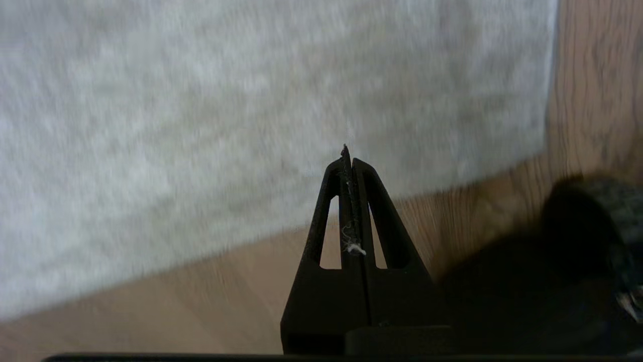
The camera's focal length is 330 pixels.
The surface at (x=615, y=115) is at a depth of 419 millimetres.
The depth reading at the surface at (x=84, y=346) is 613 millimetres.
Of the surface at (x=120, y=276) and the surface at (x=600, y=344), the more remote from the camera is the surface at (x=120, y=276).
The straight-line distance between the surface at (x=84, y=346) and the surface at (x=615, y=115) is 947 millimetres.
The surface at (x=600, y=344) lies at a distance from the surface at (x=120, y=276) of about 610 millimetres.
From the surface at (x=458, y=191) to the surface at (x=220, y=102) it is 344 millimetres.
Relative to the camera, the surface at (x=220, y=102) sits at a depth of 358 millimetres.
